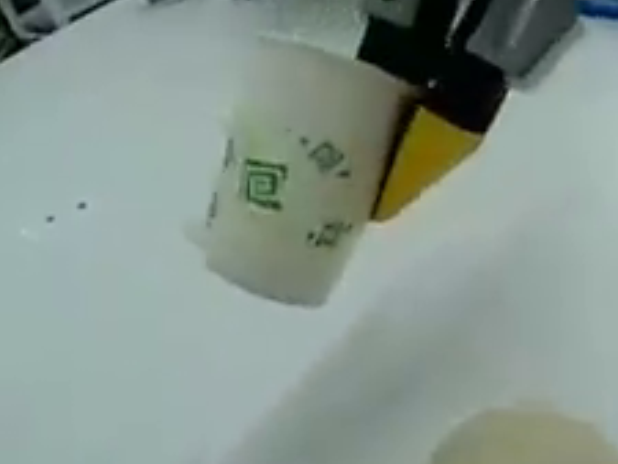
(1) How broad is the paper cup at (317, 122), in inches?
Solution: roughly 2.1 in
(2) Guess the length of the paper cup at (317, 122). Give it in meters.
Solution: roughly 0.085 m
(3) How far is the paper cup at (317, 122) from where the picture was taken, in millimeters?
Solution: roughly 188 mm
